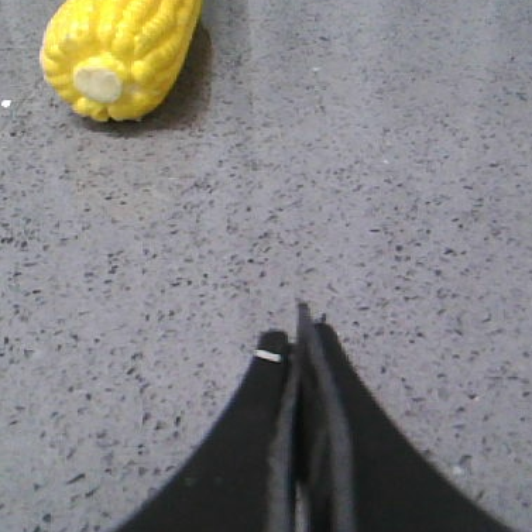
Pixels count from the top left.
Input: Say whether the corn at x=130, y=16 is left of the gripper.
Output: yes
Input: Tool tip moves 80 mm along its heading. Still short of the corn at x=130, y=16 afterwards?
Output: yes
